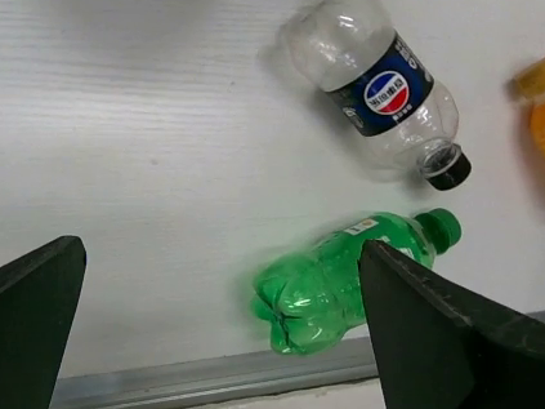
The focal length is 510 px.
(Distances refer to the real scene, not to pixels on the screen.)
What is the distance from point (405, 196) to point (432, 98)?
79 mm

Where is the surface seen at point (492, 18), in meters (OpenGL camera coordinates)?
(0.166, 0.141, -0.389)

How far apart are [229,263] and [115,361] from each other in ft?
0.310

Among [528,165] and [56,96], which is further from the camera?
[528,165]

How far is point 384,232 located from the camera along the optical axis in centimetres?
32.6

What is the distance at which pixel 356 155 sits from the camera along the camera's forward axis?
359mm

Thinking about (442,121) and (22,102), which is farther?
(442,121)

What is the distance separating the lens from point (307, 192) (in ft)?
1.142

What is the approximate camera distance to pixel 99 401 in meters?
0.317

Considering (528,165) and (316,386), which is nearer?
(316,386)

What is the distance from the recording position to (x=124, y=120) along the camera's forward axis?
299mm

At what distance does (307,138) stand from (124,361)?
0.187 metres

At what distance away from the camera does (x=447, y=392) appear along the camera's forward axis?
3.52 inches

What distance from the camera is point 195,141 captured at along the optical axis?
31.6 cm

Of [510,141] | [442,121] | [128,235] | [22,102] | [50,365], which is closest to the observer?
[50,365]

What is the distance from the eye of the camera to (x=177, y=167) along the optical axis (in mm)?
314

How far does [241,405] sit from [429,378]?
0.271 m

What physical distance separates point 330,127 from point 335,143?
0.040 feet

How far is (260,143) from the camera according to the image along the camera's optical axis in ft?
1.090

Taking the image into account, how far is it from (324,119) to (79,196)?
16.8 centimetres

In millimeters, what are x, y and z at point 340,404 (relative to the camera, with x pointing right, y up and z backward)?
(49, -144, -371)

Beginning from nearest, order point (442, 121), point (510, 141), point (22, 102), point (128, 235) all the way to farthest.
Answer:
point (22, 102), point (128, 235), point (442, 121), point (510, 141)

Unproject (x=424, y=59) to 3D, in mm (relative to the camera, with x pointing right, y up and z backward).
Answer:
(110, 105, -371)
